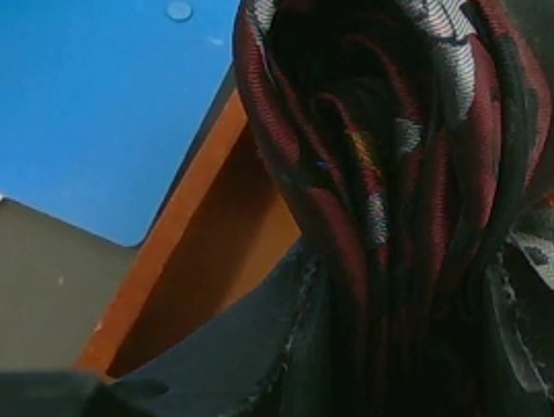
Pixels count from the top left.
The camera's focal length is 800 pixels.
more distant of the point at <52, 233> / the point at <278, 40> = point at <52, 233>
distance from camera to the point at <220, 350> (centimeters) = 9
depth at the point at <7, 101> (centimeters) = 24
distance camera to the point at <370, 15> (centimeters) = 11
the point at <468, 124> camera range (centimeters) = 10
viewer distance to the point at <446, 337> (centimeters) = 11
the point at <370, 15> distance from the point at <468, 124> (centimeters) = 2
